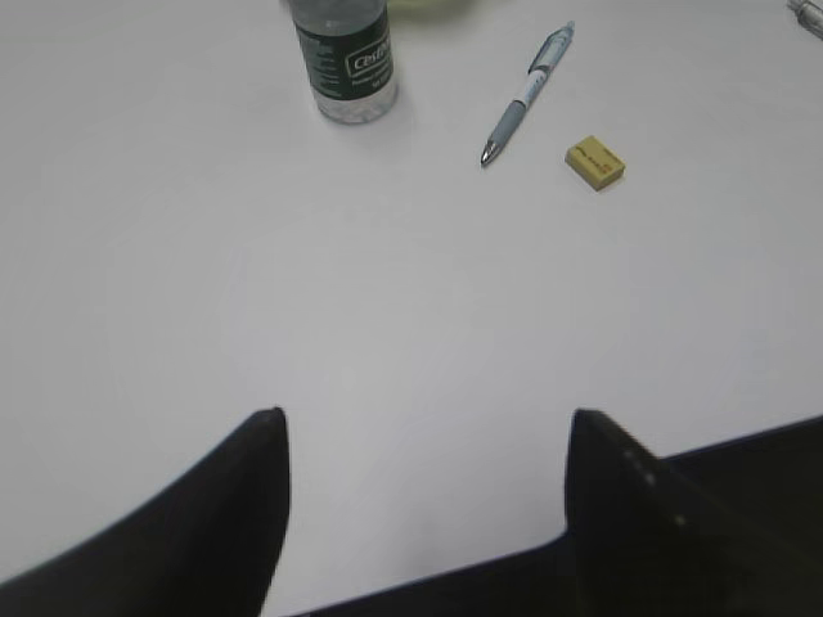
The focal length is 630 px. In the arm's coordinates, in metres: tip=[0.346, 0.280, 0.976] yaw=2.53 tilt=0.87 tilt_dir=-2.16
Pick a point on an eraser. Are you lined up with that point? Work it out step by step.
Eraser: pixel (594, 163)
Spot straight below the gripper: (433, 569)
Gap right in the image ≈ 0.105 m
Gap up in the image ≈ 0.234 m
Image right, in the arm's axes = (cos(yaw), sin(yaw)) = (cos(2.53), sin(2.53)) = (-0.819, 0.574)
Image up, in the arm's axes = (-sin(yaw), cos(yaw)) = (-0.574, -0.819)
Move = gap right × image right + gap up × image up = 0.105 × (-0.819, 0.574) + 0.234 × (-0.574, -0.819) = (-0.220, -0.131) m
New position = tip + move = (0.346, 0.280) + (-0.220, -0.131) = (0.126, 0.149) m
Distance to move = √((-0.220)² + (-0.131)²) = 0.256 m
Lined up (within 0.02 m)? 0.256 ≥ 0.02, so no
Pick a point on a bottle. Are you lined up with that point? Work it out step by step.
Bottle: pixel (341, 58)
Spot straight below the gripper: (433, 569)
Gap right in the image ≈ -0.053 m
Gap up in the image ≈ 0.279 m
Image right, in the arm's axes = (cos(yaw), sin(yaw)) = (cos(2.53), sin(2.53)) = (-0.819, 0.574)
Image up, in the arm's axes = (-sin(yaw), cos(yaw)) = (-0.574, -0.819)
Move = gap right × image right + gap up × image up = -0.053 × (-0.819, 0.574) + 0.279 × (-0.574, -0.819) = (-0.117, -0.259) m
New position = tip + move = (0.346, 0.280) + (-0.117, -0.259) = (0.229, 0.021) m
Distance to move = √((-0.117)² + (-0.259)²) = 0.284 m
Lined up (within 0.02 m)? 0.284 ≥ 0.02, so no
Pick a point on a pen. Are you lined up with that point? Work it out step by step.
Pen: pixel (527, 93)
Spot straight below the gripper: (433, 569)
Gap right in the image ≈ 0.068 m
Gap up in the image ≈ 0.297 m
Image right, in the arm's axes = (cos(yaw), sin(yaw)) = (cos(2.53), sin(2.53)) = (-0.819, 0.574)
Image up, in the arm's axes = (-sin(yaw), cos(yaw)) = (-0.574, -0.819)
Move = gap right × image right + gap up × image up = 0.068 × (-0.819, 0.574) + 0.297 × (-0.574, -0.819) = (-0.226, -0.204) m
New position = tip + move = (0.346, 0.280) + (-0.226, -0.204) = (0.120, 0.076) m
Distance to move = √((-0.226)² + (-0.204)²) = 0.304 m
Lined up (within 0.02 m)? 0.304 ≥ 0.02, so no
